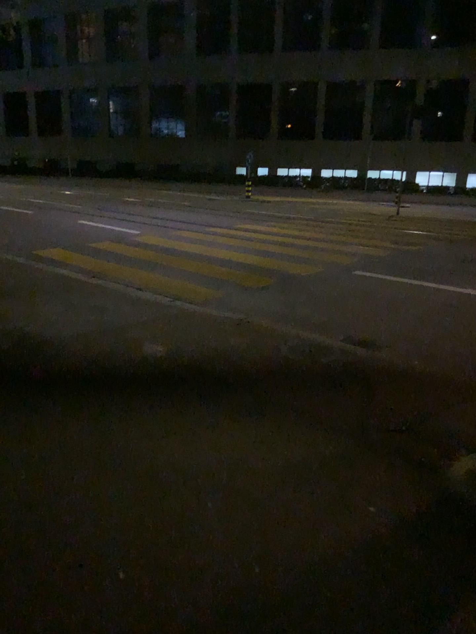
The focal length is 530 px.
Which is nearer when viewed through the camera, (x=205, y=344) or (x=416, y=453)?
(x=416, y=453)

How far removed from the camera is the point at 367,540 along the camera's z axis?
7.09 feet

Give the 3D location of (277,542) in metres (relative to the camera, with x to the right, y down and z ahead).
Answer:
(0.17, 0.95, 2.15)

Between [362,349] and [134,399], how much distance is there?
214cm

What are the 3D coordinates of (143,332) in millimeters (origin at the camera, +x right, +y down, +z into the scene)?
(-884, 207, 4984)

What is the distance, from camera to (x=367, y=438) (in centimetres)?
302

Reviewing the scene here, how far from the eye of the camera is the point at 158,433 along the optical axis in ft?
10.1

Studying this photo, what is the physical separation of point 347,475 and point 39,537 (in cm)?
145

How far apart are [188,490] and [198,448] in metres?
0.42

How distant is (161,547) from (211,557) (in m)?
0.21

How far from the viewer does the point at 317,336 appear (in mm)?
4992

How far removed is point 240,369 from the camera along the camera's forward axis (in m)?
4.16

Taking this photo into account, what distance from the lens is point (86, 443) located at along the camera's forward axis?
115 inches

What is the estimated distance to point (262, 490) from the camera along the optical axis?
2.50 m

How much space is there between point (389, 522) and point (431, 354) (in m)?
2.59

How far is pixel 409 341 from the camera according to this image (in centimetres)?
493

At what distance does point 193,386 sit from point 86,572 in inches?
75.9

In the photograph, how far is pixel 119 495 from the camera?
8.02ft

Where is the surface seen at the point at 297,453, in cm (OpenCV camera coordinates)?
(33, 78, 285)
